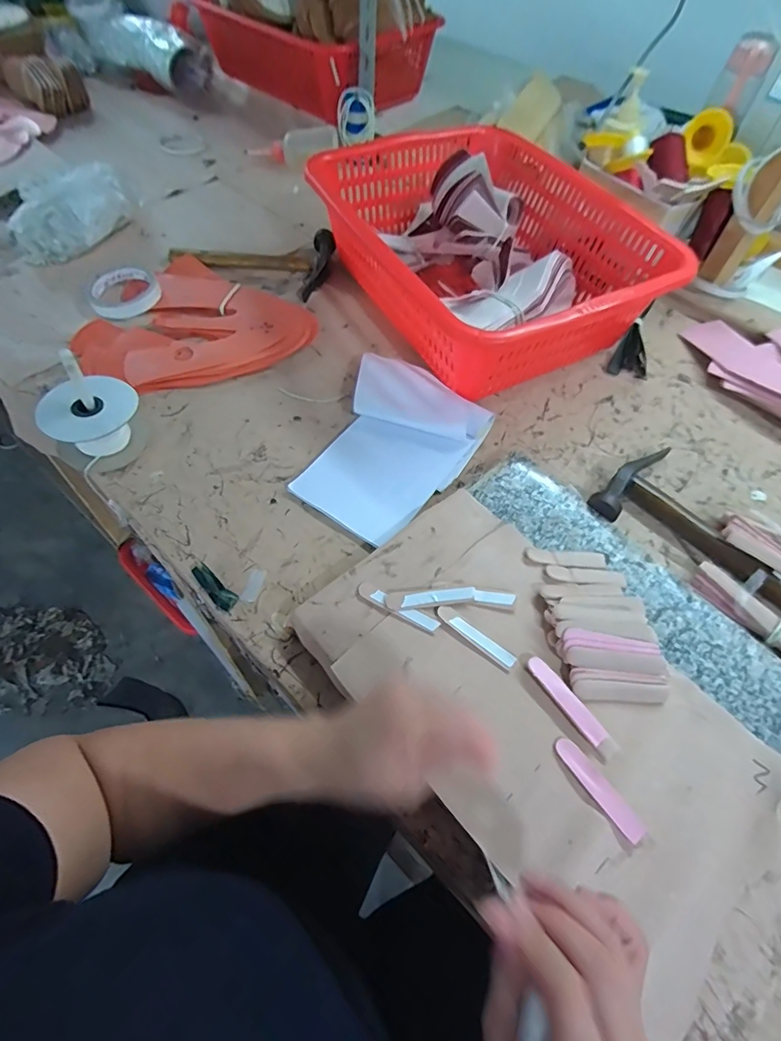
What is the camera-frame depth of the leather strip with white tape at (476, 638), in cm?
42.2
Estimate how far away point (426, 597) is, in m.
0.434
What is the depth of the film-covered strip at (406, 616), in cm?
43.3
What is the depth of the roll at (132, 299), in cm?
67.2
